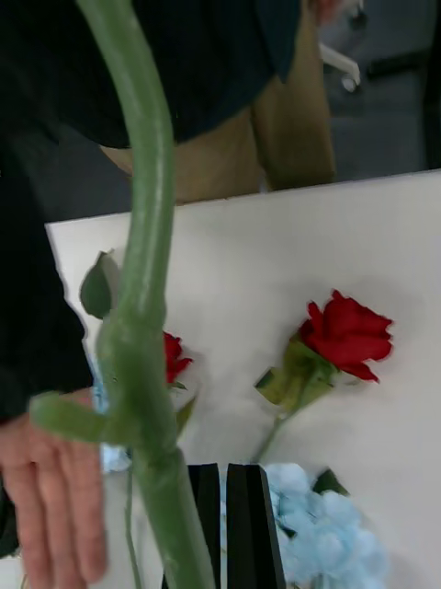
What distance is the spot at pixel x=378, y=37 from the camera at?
approximately 125.4 cm
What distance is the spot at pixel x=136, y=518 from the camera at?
approximately 39.4 cm
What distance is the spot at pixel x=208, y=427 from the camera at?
approximately 40.1 cm
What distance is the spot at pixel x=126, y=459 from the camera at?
approximately 37.9 cm
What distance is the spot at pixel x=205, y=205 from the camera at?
approximately 51.3 cm
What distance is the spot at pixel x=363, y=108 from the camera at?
approximately 122.3 cm
